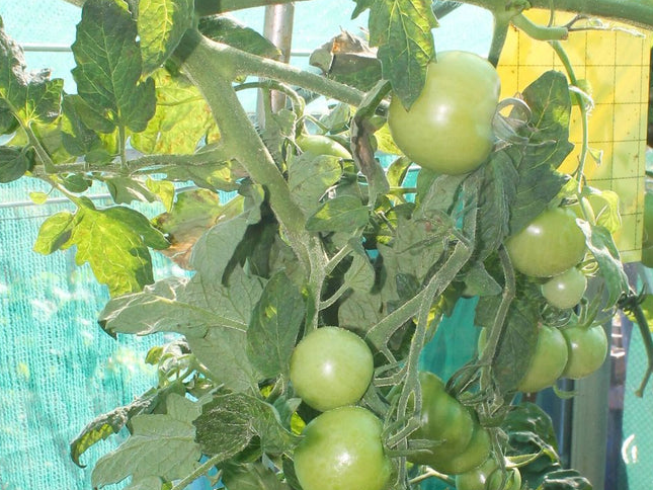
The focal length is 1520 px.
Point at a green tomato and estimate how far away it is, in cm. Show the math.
Position in the image: (450, 115)
Edges: (423, 167), (479, 55)
Size in the image = sqrt((479 - 423)^2 + (167 - 55)^2) = 125 px
True size: about 5.0 cm
Depth = focal length * true size / size in the image = 1520 * 5.0 / 125 = 60.8 cm
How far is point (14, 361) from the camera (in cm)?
108.0
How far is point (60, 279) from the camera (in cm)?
110.8
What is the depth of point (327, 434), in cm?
61.6
